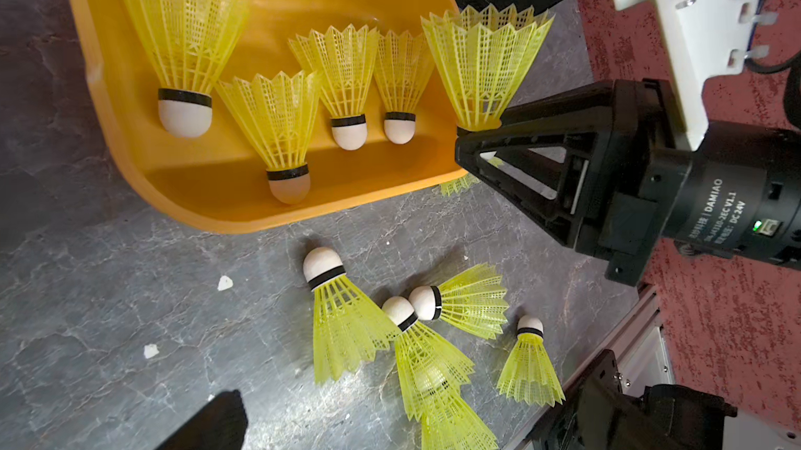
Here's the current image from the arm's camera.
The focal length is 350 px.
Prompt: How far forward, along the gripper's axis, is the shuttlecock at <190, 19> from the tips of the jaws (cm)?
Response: 14.2 cm ahead.

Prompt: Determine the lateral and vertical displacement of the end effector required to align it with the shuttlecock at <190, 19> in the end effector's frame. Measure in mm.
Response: You'd move 116 mm to the left and 87 mm up.

